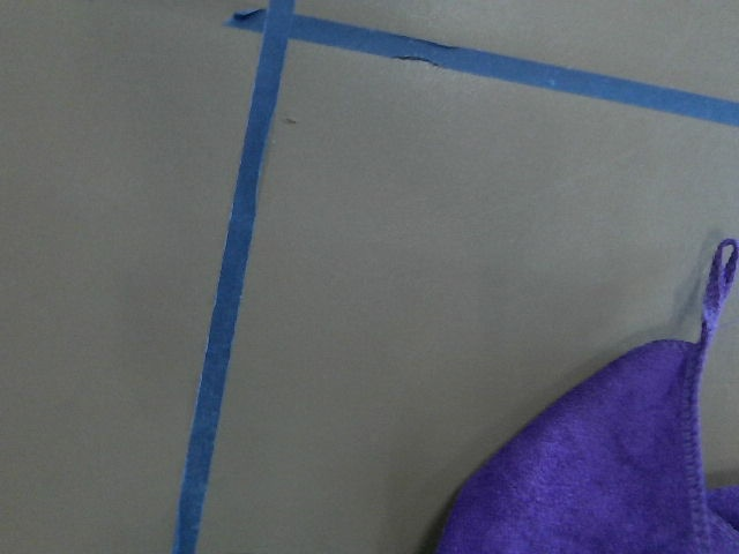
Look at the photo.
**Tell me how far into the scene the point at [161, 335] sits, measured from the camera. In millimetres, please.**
208 mm

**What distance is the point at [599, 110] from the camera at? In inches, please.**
8.7 in

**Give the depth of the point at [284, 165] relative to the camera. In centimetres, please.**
21.1 cm

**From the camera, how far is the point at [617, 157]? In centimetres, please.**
22.0 cm

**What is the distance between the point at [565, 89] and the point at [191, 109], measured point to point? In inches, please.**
5.9 in

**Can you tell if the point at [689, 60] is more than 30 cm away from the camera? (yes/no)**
no

